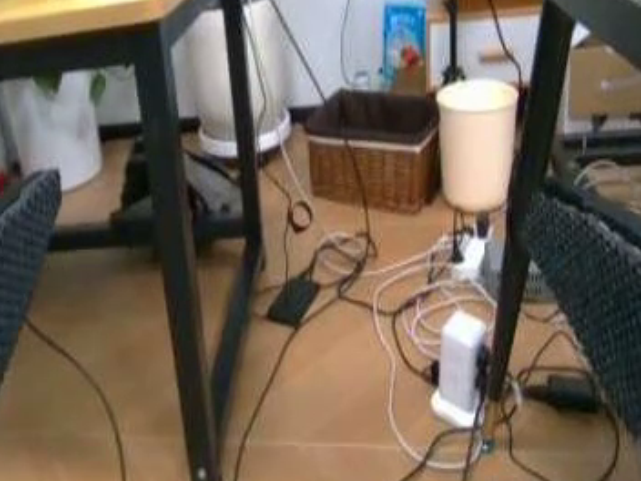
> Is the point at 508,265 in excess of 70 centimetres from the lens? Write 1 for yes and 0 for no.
1
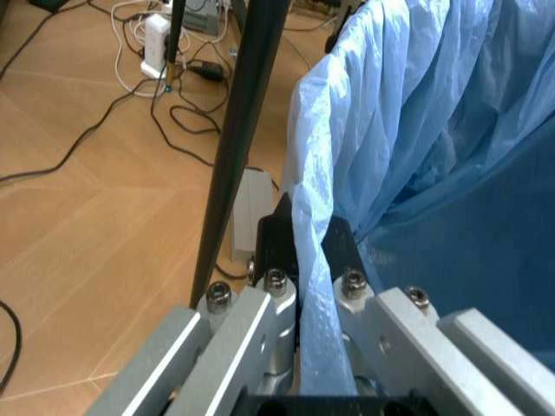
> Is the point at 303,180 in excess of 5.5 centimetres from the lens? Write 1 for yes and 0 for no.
1
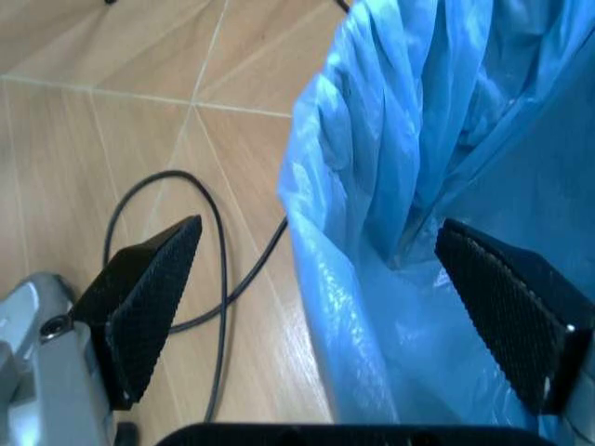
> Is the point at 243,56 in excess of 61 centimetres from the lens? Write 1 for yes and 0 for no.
0
